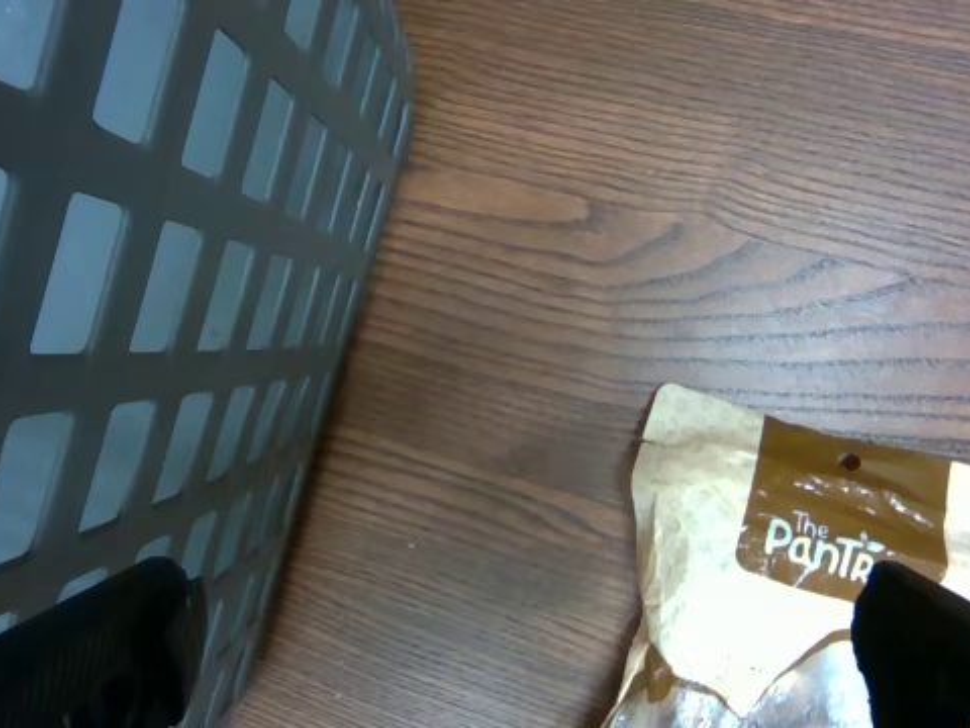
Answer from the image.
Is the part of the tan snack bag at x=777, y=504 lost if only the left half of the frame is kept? Yes
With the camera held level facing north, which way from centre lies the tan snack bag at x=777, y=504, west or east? East
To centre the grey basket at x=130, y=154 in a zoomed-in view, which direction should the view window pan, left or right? Left
